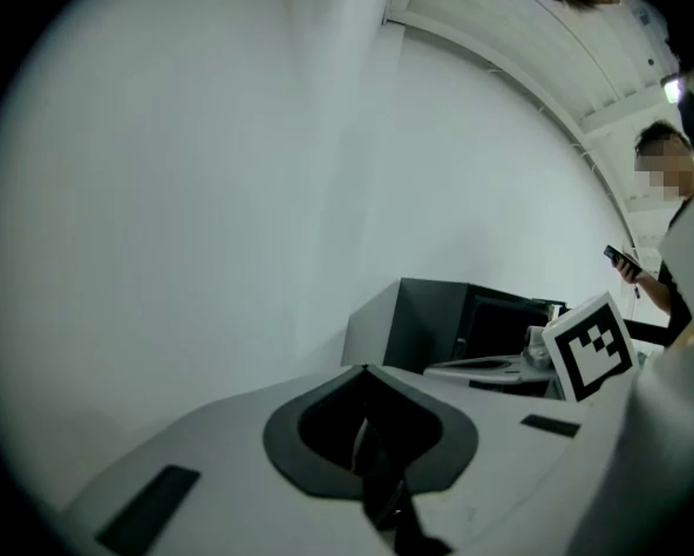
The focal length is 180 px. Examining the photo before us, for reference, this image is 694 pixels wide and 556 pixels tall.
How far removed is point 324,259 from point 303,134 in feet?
1.471

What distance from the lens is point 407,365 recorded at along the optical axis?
454mm

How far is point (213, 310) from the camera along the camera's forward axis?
51.4 cm

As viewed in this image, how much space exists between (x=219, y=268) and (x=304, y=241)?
0.291 m

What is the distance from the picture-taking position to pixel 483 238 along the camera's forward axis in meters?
0.648

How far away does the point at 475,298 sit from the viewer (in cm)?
29.1

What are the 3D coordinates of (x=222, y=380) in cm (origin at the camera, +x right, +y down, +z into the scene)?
(-46.0, 37.0, 52.5)

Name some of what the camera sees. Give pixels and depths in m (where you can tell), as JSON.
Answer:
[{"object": "phone", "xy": [617, 256]}, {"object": "dark box", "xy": [446, 324], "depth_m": 0.331}]

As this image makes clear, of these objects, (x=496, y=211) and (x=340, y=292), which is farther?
(x=496, y=211)

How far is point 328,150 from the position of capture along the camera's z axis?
20.69 inches

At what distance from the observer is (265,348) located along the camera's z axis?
539 millimetres

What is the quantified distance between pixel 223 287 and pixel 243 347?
20.7 cm

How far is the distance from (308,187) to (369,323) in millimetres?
515

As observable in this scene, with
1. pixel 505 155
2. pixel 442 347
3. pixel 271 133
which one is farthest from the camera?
pixel 505 155

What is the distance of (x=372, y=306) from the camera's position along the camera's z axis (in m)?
0.640

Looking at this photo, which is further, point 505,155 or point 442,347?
point 505,155

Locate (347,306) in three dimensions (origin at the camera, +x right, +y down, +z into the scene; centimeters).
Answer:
(0.1, 9.3, 56.4)

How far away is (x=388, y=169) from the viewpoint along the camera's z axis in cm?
60.6
